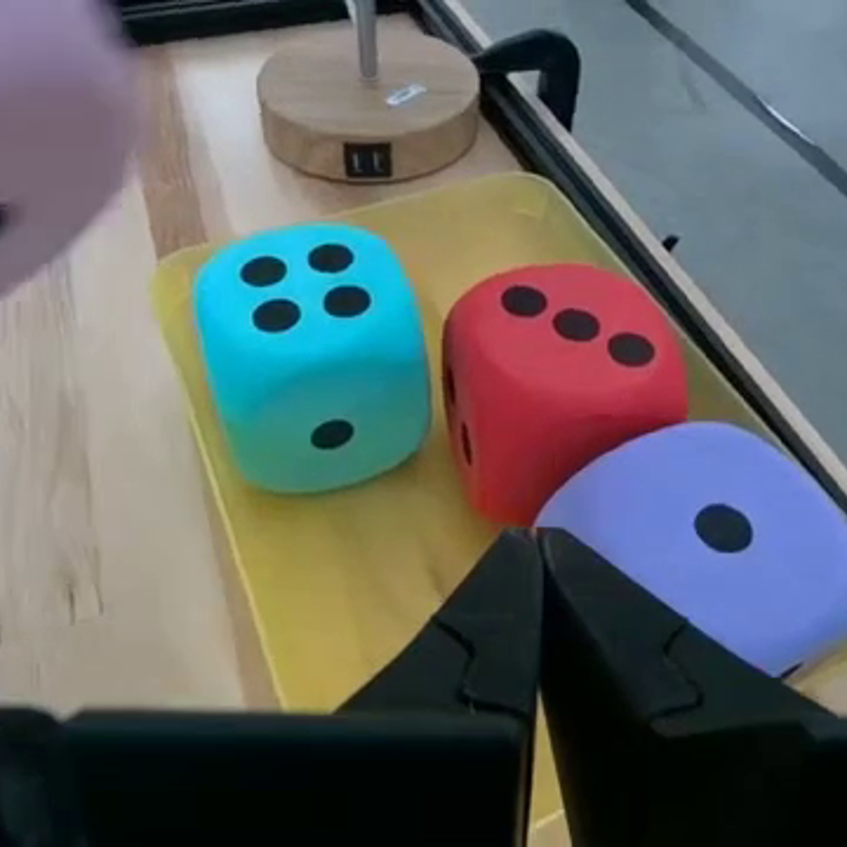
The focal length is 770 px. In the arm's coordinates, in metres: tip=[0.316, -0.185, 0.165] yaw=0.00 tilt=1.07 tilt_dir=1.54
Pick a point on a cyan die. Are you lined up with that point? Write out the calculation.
Cyan die: at (307, 354)
Going straight down, the gripper lands at: (468, 845)
Error right in the image ≈ -0.061 m
Error up in the image ≈ 0.134 m
Image right, in the arm's axes = (cos(yaw), sin(yaw)) = (cos(0.00), sin(0.00)) = (1.000, 0.000)
Image up, in the arm's axes = (-sin(yaw), cos(yaw)) = (0.000, 1.000)
Move = error right × image right + error up × image up = -0.061 × (1.000, 0.000) + 0.134 × (0.000, 1.000) = (-0.061, 0.134) m
Target = tip + move = (0.316, -0.185) + (-0.061, 0.134) = (0.255, -0.051) m
Length of the move = √((-0.061)² + 0.134²) = 0.147 m
Lined up (within 0.02 m)? 0.147 ≥ 0.02, so no
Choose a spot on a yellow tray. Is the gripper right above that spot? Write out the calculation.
Yellow tray: at (325, 617)
Going straight down, the gripper lands at: (468, 845)
Error right in the image ≈ -0.054 m
Error up in the image ≈ 0.077 m
Image right, in the arm's axes = (cos(yaw), sin(yaw)) = (cos(0.00), sin(0.00)) = (1.000, 0.000)
Image up, in the arm's axes = (-sin(yaw), cos(yaw)) = (0.000, 1.000)
Move = error right × image right + error up × image up = -0.054 × (1.000, 0.000) + 0.077 × (0.000, 1.000) = (-0.054, 0.077) m
Target = tip + move = (0.316, -0.185) + (-0.054, 0.077) = (0.262, -0.108) m
Length of the move = √((-0.054)² + 0.077²) = 0.094 m
Lined up (within 0.02 m)? 0.094 ≥ 0.02, so no
